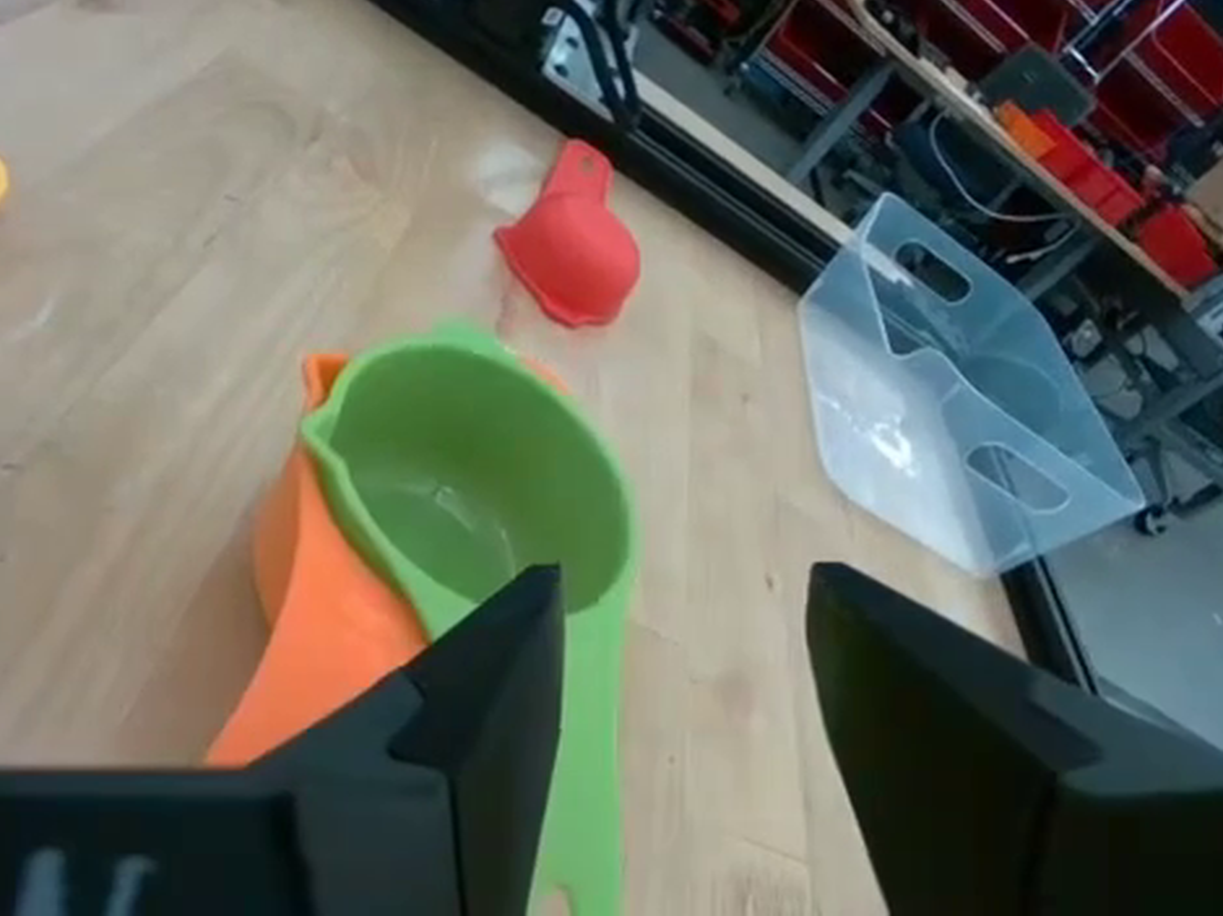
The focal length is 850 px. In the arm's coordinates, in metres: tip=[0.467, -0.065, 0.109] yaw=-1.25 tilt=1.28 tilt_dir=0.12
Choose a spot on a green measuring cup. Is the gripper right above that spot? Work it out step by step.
Green measuring cup: pixel (472, 503)
Going straight down, the gripper lands at: (352, 891)
Gap right in the picture ~ 0.002 m
Gap up in the picture ~ 0.091 m
Picture right, in the arm's axes = (cos(yaw), sin(yaw)) = (cos(-1.25), sin(-1.25)) = (0.315, -0.949)
Picture up, in the arm's axes = (-sin(yaw), cos(yaw)) = (0.949, 0.315)
Move = gap right * picture right + gap up * picture up = 0.002 * (0.315, -0.949) + 0.091 * (0.949, 0.315) = (0.087, 0.027) m
Target = tip + move = (0.467, -0.065) + (0.087, 0.027) = (0.554, -0.038) m
Distance to move = sqrt(0.087**2 + 0.027**2) = 0.091 m
Lined up (within 0.02 m)? 0.091 >= 0.02, so no
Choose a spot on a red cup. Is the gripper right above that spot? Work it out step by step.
Red cup: pixel (568, 251)
Going straight down, the gripper lands at: (352, 891)
Gap right in the picture ~ 0.022 m
Gap up in the picture ~ 0.241 m
Picture right, in the arm's axes = (cos(yaw), sin(yaw)) = (cos(-1.25), sin(-1.25)) = (0.315, -0.949)
Picture up, in the arm's axes = (-sin(yaw), cos(yaw)) = (0.949, 0.315)
Move = gap right * picture right + gap up * picture up = 0.022 * (0.315, -0.949) + 0.241 * (0.949, 0.315) = (0.236, 0.055) m
Target = tip + move = (0.467, -0.065) + (0.236, 0.055) = (0.703, -0.010) m
Distance to move = sqrt(0.236**2 + 0.055**2) = 0.242 m
Lined up (within 0.02 m)? 0.242 >= 0.02, so no
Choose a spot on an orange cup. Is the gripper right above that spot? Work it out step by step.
Orange cup: pixel (318, 633)
Going straight down, the gripper lands at: (352, 891)
Gap right in the picture ~ -0.032 m
Gap up in the picture ~ 0.014 m
Picture right, in the arm's axes = (cos(yaw), sin(yaw)) = (cos(-1.25), sin(-1.25)) = (0.315, -0.949)
Picture up, in the arm's axes = (-sin(yaw), cos(yaw)) = (0.949, 0.315)
Move = gap right * picture right + gap up * picture up = -0.032 * (0.315, -0.949) + 0.014 * (0.949, 0.315) = (0.003, 0.035) m
Target = tip + move = (0.467, -0.065) + (0.003, 0.035) = (0.470, -0.030) m
Distance to move = sqrt(0.003**2 + 0.035**2) = 0.035 m
Lined up (within 0.02 m)? 0.035 >= 0.02, so no
